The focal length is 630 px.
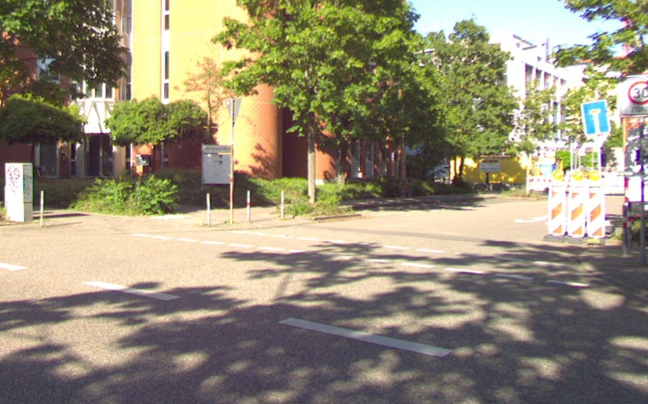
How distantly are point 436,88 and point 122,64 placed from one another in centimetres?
1443

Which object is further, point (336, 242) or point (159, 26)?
point (159, 26)

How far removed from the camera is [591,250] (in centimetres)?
1296

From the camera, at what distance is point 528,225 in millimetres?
19028

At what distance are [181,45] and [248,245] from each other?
21227mm

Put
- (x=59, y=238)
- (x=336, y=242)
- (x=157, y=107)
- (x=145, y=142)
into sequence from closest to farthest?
(x=59, y=238) → (x=336, y=242) → (x=157, y=107) → (x=145, y=142)

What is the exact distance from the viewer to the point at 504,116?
40830mm

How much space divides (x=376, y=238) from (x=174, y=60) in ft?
67.2

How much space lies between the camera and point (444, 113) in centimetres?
2983

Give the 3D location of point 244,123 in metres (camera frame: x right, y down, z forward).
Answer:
(-3.67, -3.55, 29.17)

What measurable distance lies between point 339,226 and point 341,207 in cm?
381

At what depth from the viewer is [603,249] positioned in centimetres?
1308

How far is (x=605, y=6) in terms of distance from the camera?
15515 mm

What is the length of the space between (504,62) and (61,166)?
1055 inches

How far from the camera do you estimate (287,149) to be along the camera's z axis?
34.2 m

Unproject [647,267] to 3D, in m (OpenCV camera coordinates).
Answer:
(4.70, 0.90, 10.62)

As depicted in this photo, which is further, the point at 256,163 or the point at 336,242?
the point at 256,163

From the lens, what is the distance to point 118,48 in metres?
16.8

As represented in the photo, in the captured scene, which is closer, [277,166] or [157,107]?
[157,107]

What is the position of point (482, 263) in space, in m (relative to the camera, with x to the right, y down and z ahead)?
(2.39, 0.90, 10.54)

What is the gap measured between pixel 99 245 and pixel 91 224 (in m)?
4.41

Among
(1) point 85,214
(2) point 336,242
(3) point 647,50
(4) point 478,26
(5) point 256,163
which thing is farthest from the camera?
(4) point 478,26

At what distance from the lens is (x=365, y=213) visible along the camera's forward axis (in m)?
22.3
